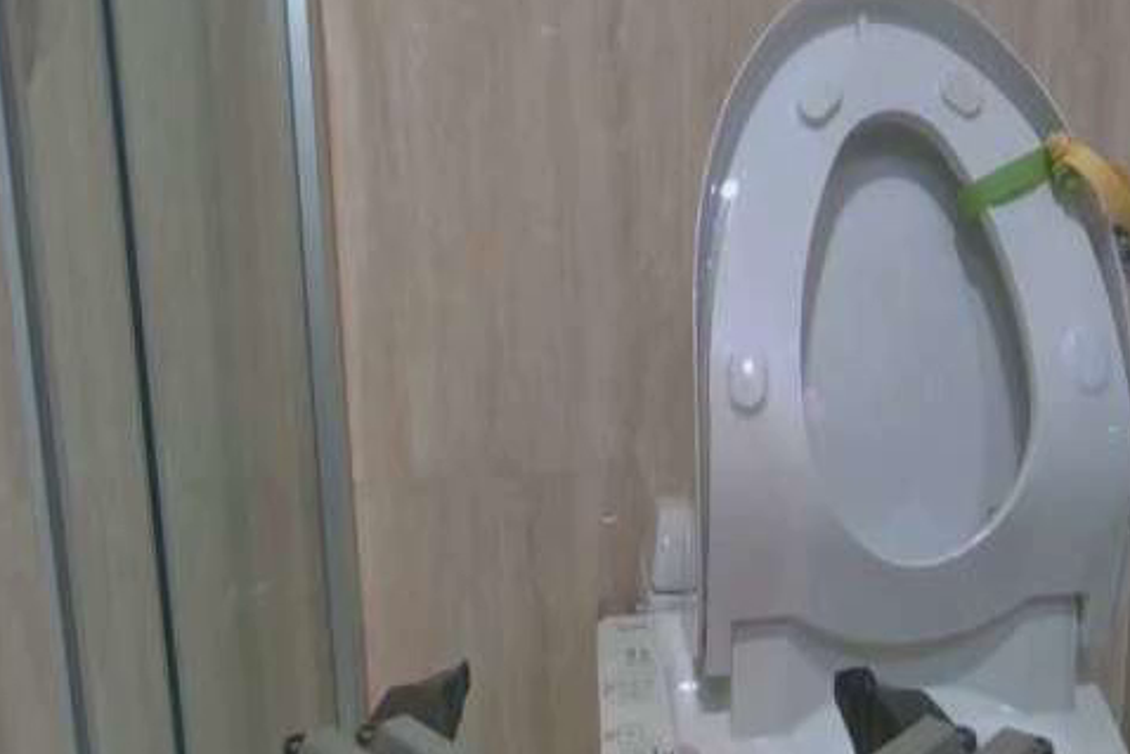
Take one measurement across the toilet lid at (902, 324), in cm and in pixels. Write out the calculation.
True size ≈ 36.2 cm
Edges: (695, 326), (1126, 323)
Size in the image = √((1126 − 695)² + (326 − 323)²) = 431 px
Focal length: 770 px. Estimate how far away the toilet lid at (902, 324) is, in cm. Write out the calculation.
Depth = focal length × true size / size in the image = 770 × 36.2 / 431 = 64.7 cm
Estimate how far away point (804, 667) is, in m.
0.677
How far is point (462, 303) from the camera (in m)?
0.939
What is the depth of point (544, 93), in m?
0.910
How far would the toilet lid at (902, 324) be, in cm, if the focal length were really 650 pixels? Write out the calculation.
Depth = focal length × true size / size in the image = 650 × 36.2 / 431 = 54.6 cm
